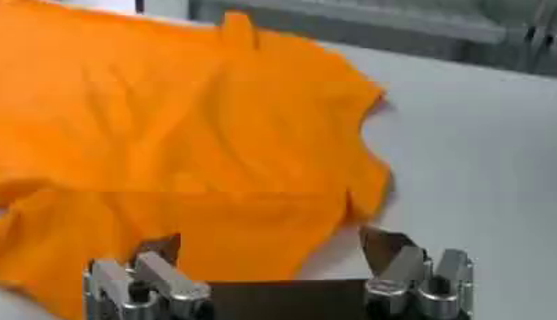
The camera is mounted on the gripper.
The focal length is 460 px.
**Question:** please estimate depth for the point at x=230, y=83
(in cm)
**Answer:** 48.8 cm

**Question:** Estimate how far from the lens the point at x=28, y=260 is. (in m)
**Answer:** 0.247 m

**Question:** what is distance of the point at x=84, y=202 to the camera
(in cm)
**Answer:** 28.5 cm

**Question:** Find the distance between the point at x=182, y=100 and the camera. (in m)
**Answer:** 0.438 m

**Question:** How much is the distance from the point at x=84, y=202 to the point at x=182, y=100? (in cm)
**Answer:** 17.7 cm

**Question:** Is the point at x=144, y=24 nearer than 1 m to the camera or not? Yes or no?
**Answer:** Yes

